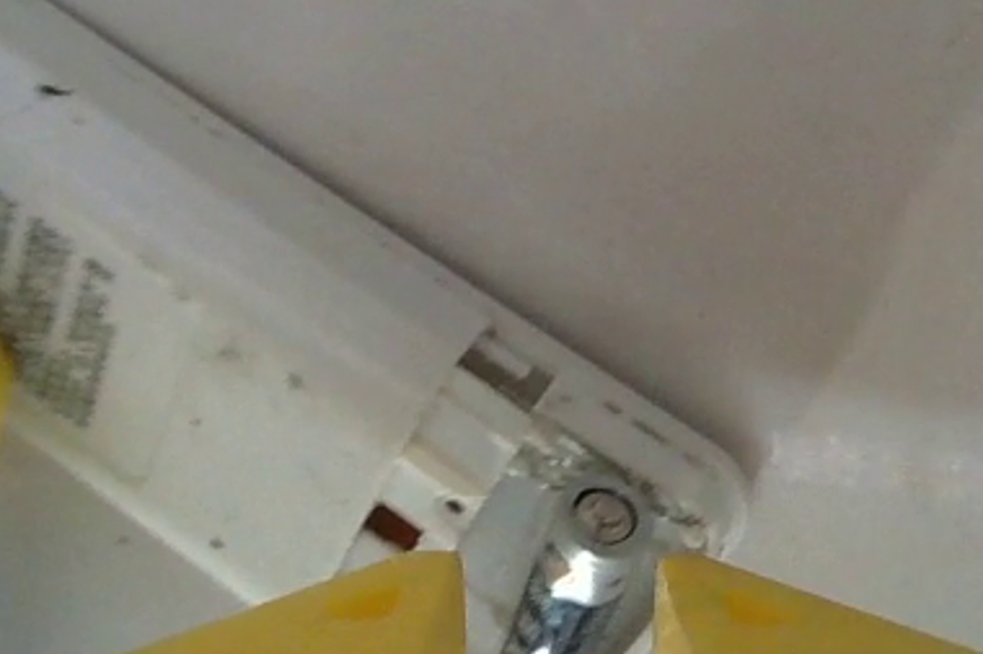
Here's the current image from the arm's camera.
**If this photo were printed on thin paper and held up to a light, would the remote near x=218, y=345 look to the right or left of the battery near x=565, y=634 when seen from the back? Format: JSON**
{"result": "right"}

**From the camera's view, would pushing the remote near x=218, y=345 on its left side make it slide toward the battery near x=565, y=634? Format: JSON**
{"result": "yes"}

**In top-left-origin pixel coordinates, would checking whether the y of the remote near x=218, y=345 exceeds the y of the battery near x=565, y=634 return true? Format: JSON**
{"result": "no"}

